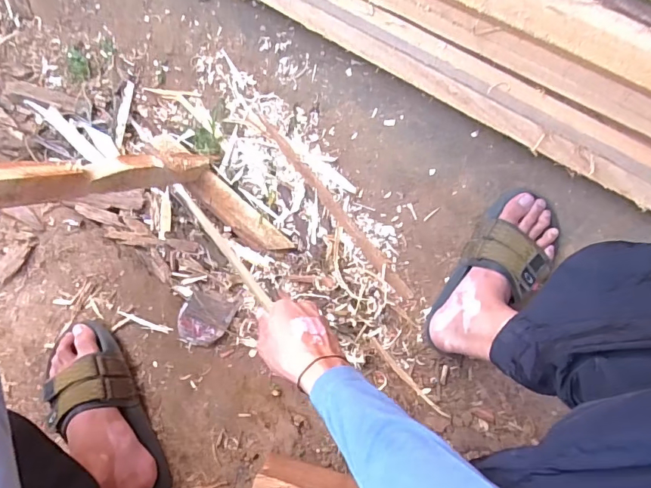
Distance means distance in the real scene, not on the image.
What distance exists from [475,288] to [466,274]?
0.157 ft

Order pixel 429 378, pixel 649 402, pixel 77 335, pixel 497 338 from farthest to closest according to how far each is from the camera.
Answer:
1. pixel 429 378
2. pixel 77 335
3. pixel 497 338
4. pixel 649 402

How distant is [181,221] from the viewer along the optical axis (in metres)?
0.751

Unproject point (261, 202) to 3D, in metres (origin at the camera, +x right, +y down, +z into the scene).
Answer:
(-0.105, -0.068, 0.748)

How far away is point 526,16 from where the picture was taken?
463 millimetres

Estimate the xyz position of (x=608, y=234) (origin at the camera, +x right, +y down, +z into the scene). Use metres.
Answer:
(0.398, -0.013, 0.646)

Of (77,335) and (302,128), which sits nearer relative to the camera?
(77,335)

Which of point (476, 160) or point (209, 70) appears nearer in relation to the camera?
point (476, 160)

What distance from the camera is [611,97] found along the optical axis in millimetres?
478

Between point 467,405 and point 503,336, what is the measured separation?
0.227 metres

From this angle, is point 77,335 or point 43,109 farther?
point 43,109

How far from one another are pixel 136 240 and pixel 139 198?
80mm

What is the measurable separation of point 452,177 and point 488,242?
0.361 feet

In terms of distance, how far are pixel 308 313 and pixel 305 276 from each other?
0.235 m

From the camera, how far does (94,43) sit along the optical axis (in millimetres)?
800

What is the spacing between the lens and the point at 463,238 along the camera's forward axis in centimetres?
69.5

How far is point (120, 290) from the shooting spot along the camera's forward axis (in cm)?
67.1

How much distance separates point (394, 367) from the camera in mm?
721

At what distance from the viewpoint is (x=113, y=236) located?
2.331 ft

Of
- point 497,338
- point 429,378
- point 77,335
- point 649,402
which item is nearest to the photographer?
point 649,402

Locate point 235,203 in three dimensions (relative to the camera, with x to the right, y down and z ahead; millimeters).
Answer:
(-146, -66, 736)

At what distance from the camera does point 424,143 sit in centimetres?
67.0

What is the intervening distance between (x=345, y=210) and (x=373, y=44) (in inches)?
9.91
